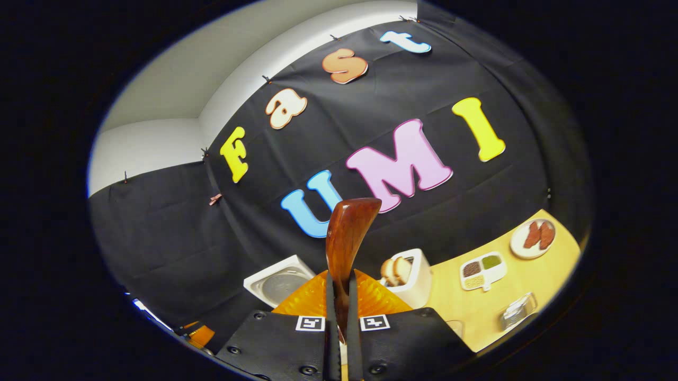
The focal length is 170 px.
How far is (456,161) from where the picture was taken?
0.54m

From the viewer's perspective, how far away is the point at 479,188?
525 mm

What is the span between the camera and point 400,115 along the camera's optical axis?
0.58 metres

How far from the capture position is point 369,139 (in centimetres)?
64.7

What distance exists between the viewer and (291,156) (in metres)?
0.80

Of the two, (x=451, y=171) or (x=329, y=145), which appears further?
(x=329, y=145)

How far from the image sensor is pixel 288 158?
812 mm

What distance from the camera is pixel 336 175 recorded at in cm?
73.8

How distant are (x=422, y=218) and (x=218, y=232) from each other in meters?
1.23

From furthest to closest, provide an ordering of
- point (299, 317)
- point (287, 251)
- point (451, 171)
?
1. point (287, 251)
2. point (451, 171)
3. point (299, 317)

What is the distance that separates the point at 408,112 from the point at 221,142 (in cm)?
117.3

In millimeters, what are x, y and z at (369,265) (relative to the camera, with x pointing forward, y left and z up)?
(782, -153, -406)

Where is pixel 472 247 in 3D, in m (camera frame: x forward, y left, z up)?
(0.570, -0.609, -0.275)

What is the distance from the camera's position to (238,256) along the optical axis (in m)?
0.96

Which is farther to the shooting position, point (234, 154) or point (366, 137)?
point (234, 154)

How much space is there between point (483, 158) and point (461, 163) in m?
0.12

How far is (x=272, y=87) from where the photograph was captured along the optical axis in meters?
0.79

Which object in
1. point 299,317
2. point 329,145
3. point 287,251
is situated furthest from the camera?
point 287,251

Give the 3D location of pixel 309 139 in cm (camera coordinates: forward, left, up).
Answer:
(75.0, 13.9, 29.2)

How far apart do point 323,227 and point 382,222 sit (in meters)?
0.29

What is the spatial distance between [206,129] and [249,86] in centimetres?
52.9

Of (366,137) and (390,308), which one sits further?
(366,137)

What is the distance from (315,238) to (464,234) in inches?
28.45
